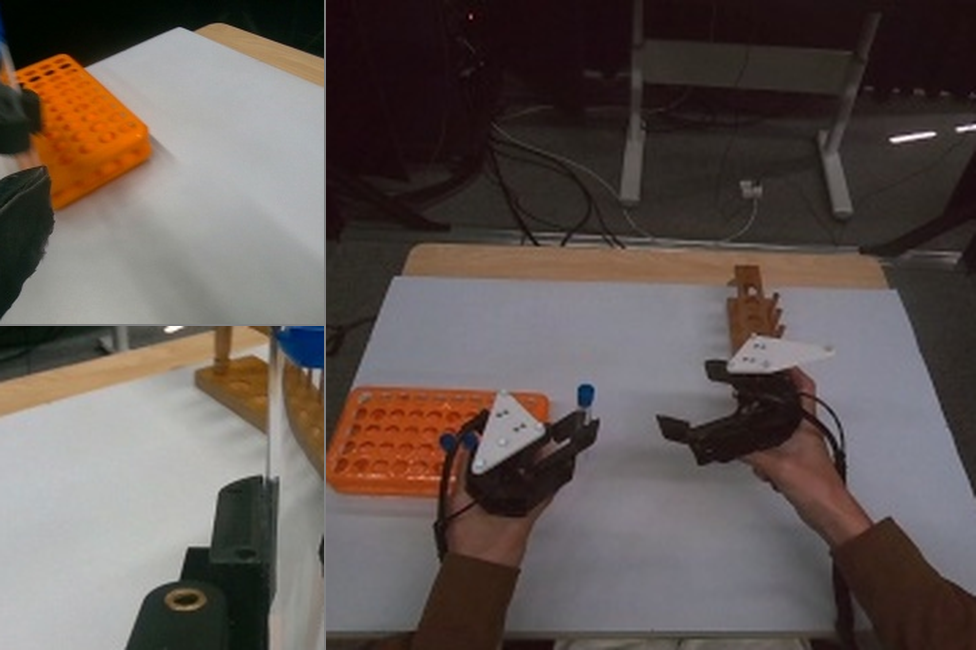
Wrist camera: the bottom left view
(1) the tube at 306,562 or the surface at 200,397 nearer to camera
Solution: The tube at 306,562.
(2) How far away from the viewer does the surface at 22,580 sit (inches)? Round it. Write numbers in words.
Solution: Eleven inches.
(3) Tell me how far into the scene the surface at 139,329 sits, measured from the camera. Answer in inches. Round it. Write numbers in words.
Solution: Eighty-seven inches.
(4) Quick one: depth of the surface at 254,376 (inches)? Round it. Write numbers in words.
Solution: Eighteen inches.
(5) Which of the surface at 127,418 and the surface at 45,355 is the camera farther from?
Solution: The surface at 45,355.
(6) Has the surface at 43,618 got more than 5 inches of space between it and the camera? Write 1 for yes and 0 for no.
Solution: 1
